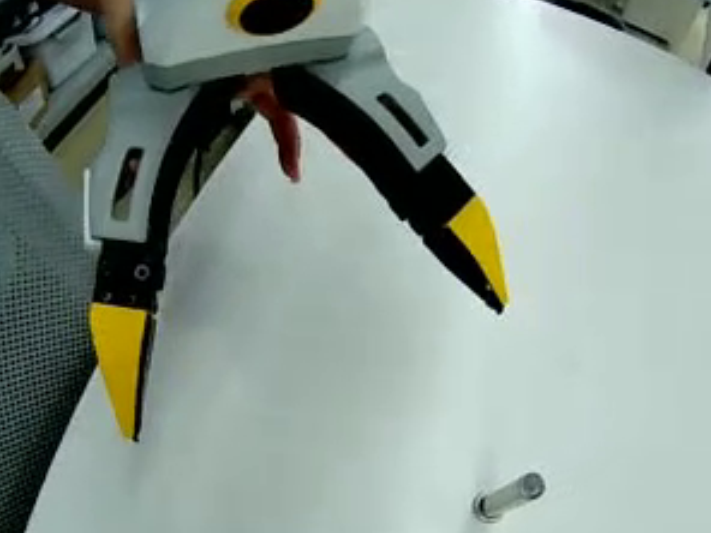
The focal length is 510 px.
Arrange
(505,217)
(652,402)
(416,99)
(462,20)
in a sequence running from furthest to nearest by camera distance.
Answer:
(462,20) > (505,217) > (652,402) > (416,99)

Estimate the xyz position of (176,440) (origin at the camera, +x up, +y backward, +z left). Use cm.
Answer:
(-8.6, -23.7, 9.3)

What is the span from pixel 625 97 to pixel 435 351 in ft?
1.24

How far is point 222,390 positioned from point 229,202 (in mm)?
131

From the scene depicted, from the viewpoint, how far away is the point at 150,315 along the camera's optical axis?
164 millimetres

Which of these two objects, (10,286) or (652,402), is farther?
(652,402)

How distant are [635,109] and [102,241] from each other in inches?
19.50

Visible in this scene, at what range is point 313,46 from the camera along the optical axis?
165mm

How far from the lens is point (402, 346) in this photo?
0.28 metres

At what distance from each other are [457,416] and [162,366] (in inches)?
6.40

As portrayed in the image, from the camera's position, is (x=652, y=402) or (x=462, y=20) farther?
(x=462, y=20)

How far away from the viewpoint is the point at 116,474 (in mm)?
223

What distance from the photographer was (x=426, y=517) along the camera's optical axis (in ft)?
0.73

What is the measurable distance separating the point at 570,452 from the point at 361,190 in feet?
0.69

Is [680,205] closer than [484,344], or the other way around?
[484,344]

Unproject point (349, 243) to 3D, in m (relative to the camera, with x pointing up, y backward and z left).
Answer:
(0.014, -0.315, 0.004)

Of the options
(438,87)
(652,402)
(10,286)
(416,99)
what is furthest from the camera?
(438,87)

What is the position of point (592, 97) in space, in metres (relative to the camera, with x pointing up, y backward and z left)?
(0.177, -0.448, -0.229)

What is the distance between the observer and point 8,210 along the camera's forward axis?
0.737 feet

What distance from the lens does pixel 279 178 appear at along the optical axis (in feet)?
1.13

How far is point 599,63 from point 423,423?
0.46 metres

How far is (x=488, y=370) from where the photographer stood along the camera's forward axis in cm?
27.1

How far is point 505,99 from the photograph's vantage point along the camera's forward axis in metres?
0.42
